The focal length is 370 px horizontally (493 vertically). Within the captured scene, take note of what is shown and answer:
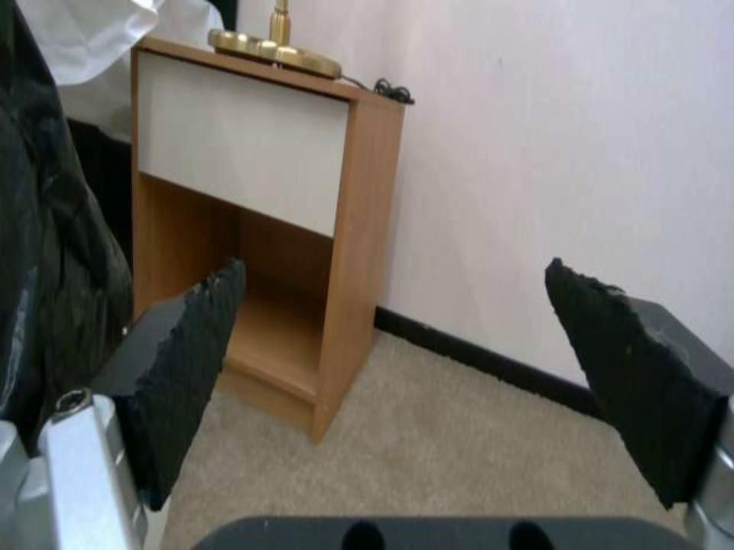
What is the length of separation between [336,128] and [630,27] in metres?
0.623

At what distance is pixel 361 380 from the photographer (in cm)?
79.3

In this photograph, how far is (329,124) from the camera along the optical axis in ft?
1.667

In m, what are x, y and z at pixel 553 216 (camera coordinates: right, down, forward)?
(0.405, -0.098, 0.808)

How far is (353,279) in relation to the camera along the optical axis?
642mm

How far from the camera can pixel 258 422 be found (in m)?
0.641

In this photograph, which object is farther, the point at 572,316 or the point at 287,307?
the point at 287,307

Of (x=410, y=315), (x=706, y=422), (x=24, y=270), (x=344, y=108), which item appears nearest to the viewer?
(x=706, y=422)

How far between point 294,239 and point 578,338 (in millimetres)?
831

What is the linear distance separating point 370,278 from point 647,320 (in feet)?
2.200

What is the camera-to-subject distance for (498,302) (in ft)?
2.874

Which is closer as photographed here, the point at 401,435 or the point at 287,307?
the point at 401,435

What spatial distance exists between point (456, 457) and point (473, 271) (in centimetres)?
34.4

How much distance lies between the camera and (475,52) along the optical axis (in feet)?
2.645

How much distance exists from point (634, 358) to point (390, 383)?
730 mm

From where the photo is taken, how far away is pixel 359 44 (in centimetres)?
88.0

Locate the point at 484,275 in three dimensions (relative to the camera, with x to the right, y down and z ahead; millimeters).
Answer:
(274, -2, 876)

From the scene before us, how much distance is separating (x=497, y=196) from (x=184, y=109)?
0.637m

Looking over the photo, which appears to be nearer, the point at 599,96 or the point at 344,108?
the point at 344,108

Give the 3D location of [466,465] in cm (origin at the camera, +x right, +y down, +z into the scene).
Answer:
(17.6, 25.3, 66.0)

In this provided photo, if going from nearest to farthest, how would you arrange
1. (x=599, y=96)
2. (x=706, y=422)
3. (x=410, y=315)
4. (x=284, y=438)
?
(x=706, y=422)
(x=284, y=438)
(x=599, y=96)
(x=410, y=315)

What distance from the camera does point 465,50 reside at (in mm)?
811

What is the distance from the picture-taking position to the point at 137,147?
613 millimetres
